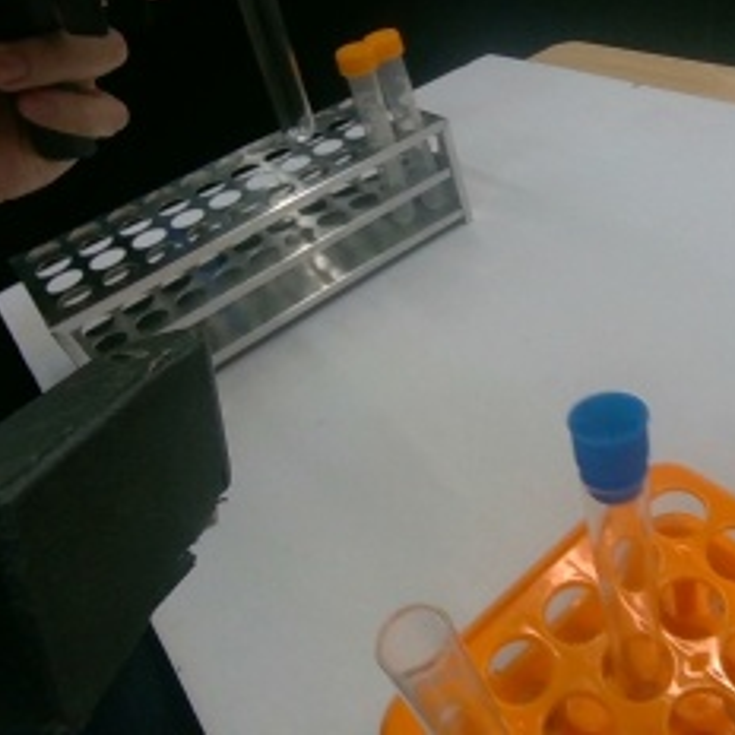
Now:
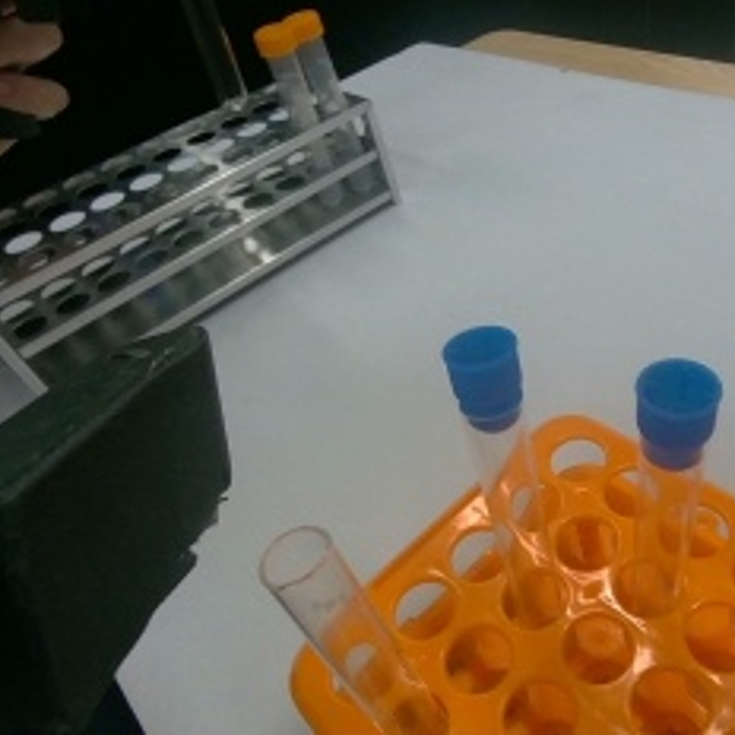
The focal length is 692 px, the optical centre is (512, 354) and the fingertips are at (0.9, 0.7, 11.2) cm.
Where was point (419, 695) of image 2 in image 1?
out of view
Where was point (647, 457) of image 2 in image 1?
out of view
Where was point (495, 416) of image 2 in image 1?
[618, 490]
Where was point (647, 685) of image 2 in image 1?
out of view
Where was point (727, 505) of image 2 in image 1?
out of view
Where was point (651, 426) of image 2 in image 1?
out of view
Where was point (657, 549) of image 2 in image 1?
out of view
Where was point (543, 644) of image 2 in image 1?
[646, 718]
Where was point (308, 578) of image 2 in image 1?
[432, 666]
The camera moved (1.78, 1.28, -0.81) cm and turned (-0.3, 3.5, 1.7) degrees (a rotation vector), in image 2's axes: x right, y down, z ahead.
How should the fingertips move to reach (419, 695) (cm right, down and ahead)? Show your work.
Same point in image 1: out of view, so can't triangulate
Depth ≈ 16.8 cm
Right of the camera = (x − centre x) × depth / focal length = (419 − 512) × 16.8 / 692 = -2.3 cm
Down from the camera = (y − centre y) × depth / focal length = (695 − 354) × 16.8 / 692 = 8.3 cm
Offset = (right, down, depth) − fingertips = (-2.3, 8.3, 16.8) − (0.9, 0.7, 11.2) = (-3.2, 7.6, 5.6) cm
Between the fingers? no
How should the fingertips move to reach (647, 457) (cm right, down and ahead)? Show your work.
Same point in image 1: out of view, so can't triangulate
Depth ≈ 14.2 cm
Right of the camera = (x − centre x) × depth / focal length = (647 − 512) × 14.2 / 692 = 2.8 cm
Down from the camera = (y − centre y) × depth / focal length = (457 − 354) × 14.2 / 692 = 2.1 cm
Offset = (right, down, depth) − fingertips = (2.8, 2.1, 14.2) − (0.9, 0.7, 11.2) = (1.9, 1.4, 3.0) cm
Between the fingers? no
